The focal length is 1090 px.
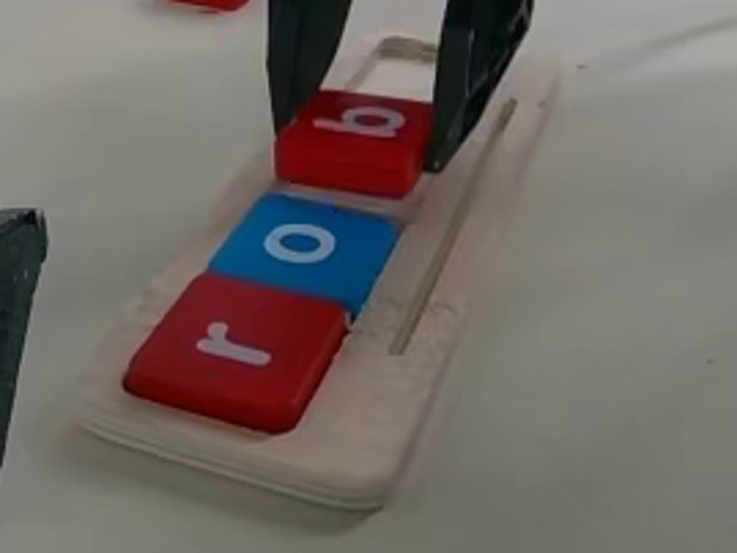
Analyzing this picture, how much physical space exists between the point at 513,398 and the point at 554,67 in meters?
0.152

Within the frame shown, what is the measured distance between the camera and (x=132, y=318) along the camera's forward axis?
23.0 cm

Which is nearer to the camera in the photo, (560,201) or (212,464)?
(212,464)

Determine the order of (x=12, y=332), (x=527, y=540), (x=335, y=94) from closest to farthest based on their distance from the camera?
(x=12, y=332) < (x=527, y=540) < (x=335, y=94)

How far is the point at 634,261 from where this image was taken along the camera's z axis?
0.864 ft

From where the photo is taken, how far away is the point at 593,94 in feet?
1.092

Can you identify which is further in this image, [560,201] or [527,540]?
[560,201]

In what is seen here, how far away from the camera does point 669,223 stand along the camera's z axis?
0.908 ft

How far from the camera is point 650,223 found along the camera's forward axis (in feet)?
0.908

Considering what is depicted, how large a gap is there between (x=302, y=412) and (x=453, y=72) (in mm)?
88

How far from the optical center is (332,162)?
25.5 cm

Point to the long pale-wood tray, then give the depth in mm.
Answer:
(420, 316), 235 mm

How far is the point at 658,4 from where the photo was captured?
0.390 metres

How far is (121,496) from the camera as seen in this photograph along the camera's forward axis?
203mm

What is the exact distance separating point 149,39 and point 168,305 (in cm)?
15.7

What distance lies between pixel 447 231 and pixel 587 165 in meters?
0.060

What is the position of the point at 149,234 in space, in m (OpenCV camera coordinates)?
(-0.055, -0.011, 0.269)

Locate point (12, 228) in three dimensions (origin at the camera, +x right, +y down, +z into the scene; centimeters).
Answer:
(-3.1, -0.4, 9.4)
